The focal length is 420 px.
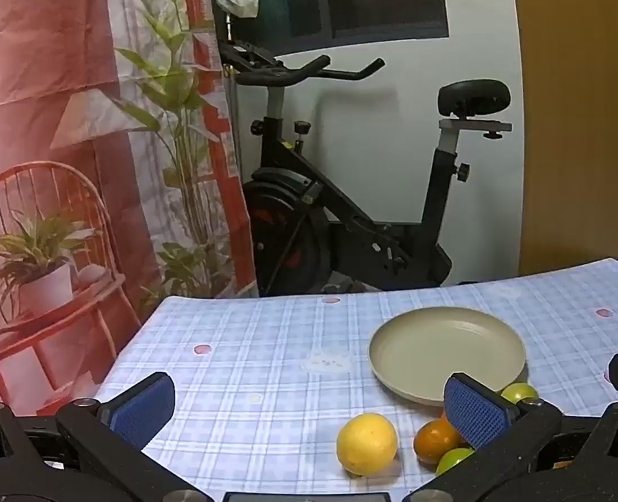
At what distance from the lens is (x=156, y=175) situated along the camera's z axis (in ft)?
3.45

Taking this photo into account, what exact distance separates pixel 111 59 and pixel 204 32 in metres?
0.35

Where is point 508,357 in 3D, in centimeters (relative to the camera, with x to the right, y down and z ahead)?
(24.1, 12.6, 45.4)

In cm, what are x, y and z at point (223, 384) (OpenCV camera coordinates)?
(-10.8, 16.7, 49.9)

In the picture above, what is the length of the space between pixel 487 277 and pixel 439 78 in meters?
0.73

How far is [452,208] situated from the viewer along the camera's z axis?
4.694ft

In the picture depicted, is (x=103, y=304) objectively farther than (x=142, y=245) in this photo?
No

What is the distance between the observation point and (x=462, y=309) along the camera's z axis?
21.26 inches

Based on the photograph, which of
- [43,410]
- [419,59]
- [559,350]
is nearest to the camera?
[559,350]

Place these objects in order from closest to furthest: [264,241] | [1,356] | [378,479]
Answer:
1. [378,479]
2. [1,356]
3. [264,241]

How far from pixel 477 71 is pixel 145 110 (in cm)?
101.3

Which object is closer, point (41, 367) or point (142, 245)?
point (41, 367)

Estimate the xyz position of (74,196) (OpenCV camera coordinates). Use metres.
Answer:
(-0.535, -0.131, 0.846)

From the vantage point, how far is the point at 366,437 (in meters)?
0.34

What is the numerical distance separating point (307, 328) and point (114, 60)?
803 mm

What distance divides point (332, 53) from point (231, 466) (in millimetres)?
1404

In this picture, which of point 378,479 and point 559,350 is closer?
point 378,479

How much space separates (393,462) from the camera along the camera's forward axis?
1.174ft

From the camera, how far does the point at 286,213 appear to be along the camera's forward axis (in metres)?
1.39

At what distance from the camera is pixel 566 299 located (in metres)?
0.57

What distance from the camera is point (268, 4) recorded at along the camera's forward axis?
5.287 ft

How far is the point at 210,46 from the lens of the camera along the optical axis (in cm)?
114.5

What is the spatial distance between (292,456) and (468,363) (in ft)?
0.78
